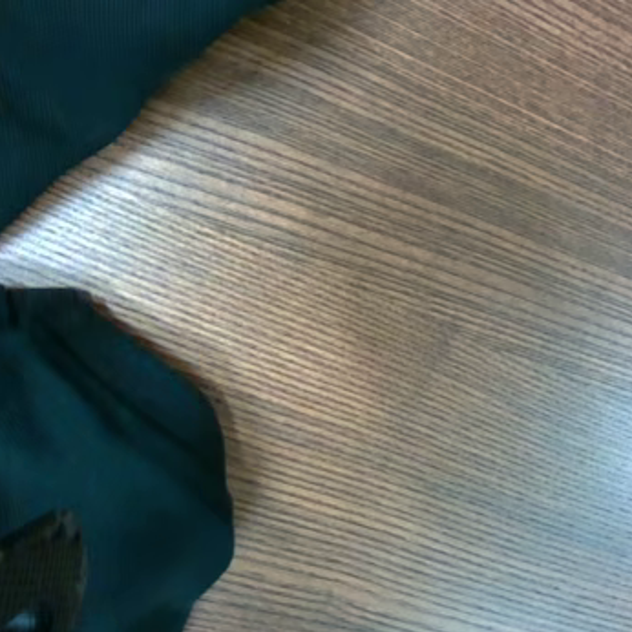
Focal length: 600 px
- Distance between end-effector fingertips and the dark garment located at (2, 417)? Roughly is fine. Tell me briefly.
- 10 cm.
